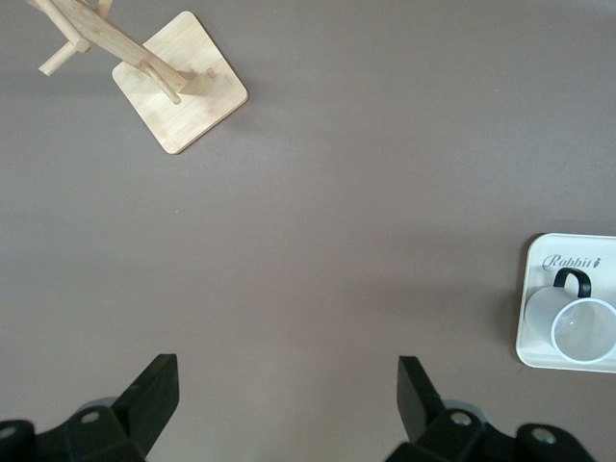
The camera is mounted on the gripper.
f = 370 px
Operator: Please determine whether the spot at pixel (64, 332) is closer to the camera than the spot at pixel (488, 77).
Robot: no
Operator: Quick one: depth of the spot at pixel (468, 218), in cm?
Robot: 58.7 centimeters
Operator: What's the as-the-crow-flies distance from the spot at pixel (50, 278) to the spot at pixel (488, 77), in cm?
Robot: 78.7 centimeters
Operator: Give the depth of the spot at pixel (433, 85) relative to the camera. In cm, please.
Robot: 56.4 centimeters
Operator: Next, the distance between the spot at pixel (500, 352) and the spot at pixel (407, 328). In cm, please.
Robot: 16.0 centimeters
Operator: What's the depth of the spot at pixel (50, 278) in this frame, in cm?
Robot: 63.9 centimeters
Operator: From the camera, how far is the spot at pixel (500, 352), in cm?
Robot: 61.2 centimeters
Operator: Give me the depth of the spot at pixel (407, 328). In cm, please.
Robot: 61.5 centimeters
